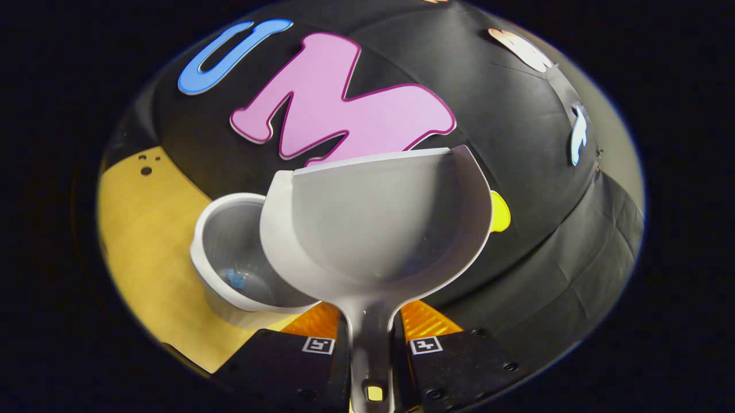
**Question:** How far does the camera sit from the spot at pixel (391, 295)?
A. 0.06 m
B. 0.12 m
**Answer:** B

**Question:** So how far away from us is the spot at pixel (288, 252) in this picture?
A. 0.29 m
B. 0.10 m
C. 0.20 m
D. 0.14 m
**Answer:** D

**Question:** Depth estimate for the spot at pixel (425, 182), please.
A. 0.54 m
B. 0.29 m
C. 1.01 m
D. 0.16 m
**Answer:** D

**Question:** hey which is further back, the spot at pixel (465, 264) or the spot at pixel (383, 267)
A. the spot at pixel (465, 264)
B. the spot at pixel (383, 267)
**Answer:** B

**Question:** From the camera's point of view, which is nearer: the spot at pixel (500, 269) or the spot at pixel (326, 242)?
A. the spot at pixel (500, 269)
B. the spot at pixel (326, 242)
**Answer:** B

**Question:** Distance from the spot at pixel (391, 295) to the spot at pixel (288, 252)?
A. 0.09 m
B. 0.01 m
C. 0.05 m
D. 0.02 m
**Answer:** A

**Question:** Calculate the distance from the spot at pixel (465, 264) to the spot at pixel (500, 269).
A. 0.53 m
B. 0.28 m
**Answer:** A

